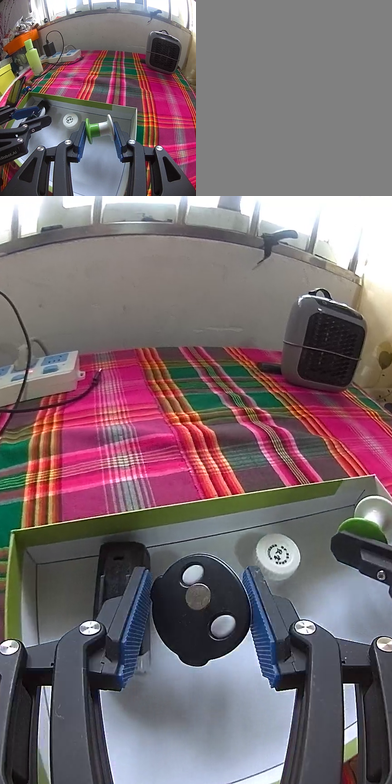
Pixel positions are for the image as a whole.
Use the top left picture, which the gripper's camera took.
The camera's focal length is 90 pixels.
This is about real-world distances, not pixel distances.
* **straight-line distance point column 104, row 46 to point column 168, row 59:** 34.4 centimeters
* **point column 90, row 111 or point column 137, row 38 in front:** point column 90, row 111
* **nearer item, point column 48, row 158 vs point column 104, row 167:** point column 48, row 158
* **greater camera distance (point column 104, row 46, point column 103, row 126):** point column 104, row 46
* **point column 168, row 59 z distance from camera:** 20.4 centimeters
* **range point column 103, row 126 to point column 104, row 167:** 6.6 centimeters
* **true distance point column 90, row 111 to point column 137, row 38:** 44.5 centimeters
